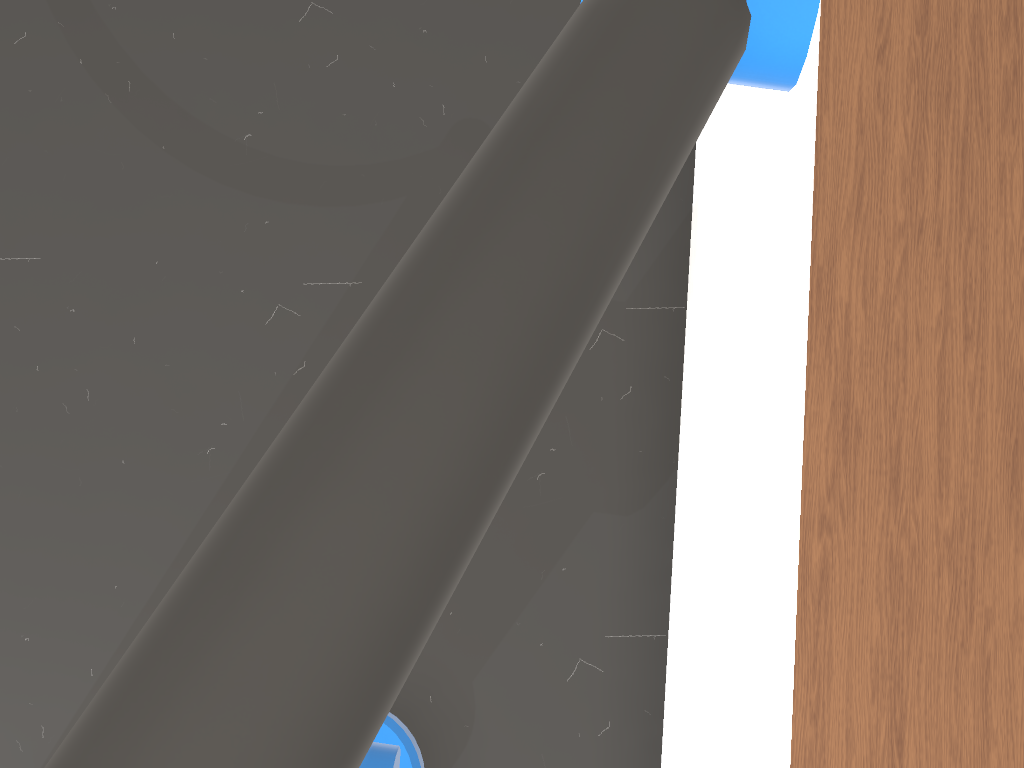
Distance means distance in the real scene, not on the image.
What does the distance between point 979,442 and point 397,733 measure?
1.029 meters

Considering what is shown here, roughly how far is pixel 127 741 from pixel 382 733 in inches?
20.21

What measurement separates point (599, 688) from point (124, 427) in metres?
0.297

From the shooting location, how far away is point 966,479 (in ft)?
5.167

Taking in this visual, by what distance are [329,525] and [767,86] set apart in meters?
0.238

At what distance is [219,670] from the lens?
9.56 inches

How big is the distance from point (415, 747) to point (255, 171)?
33.4 centimetres

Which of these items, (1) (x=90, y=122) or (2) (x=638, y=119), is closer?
(2) (x=638, y=119)

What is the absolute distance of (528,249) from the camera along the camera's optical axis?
31.8 centimetres

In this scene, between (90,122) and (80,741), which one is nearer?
(80,741)

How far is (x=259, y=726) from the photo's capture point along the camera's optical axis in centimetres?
24.0

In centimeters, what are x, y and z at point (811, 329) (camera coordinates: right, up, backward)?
(33.3, 6.1, -160.5)

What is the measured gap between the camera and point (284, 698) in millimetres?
244

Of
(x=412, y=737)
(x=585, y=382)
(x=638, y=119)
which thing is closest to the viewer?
(x=638, y=119)

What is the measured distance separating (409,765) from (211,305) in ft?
0.907

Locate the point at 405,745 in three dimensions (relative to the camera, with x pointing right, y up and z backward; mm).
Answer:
(-54, -184, -733)

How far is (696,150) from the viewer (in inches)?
32.48

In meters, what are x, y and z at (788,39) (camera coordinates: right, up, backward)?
(0.079, 0.099, -0.414)

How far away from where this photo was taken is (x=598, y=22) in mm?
378

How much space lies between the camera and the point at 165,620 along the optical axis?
0.255 m

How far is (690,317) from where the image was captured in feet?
2.591

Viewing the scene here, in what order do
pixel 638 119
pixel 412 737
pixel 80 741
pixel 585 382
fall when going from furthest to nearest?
1. pixel 585 382
2. pixel 412 737
3. pixel 638 119
4. pixel 80 741
